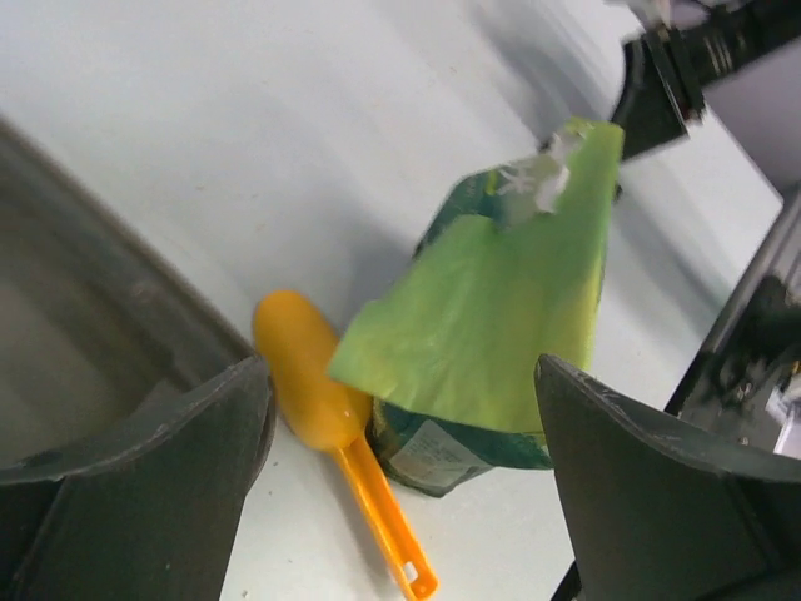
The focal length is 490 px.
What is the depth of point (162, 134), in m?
0.360
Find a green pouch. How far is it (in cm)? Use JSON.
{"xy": [498, 291], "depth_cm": 22.7}
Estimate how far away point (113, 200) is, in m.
0.335
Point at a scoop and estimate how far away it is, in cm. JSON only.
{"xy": [327, 413], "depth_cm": 32.2}
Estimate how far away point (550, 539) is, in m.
0.396
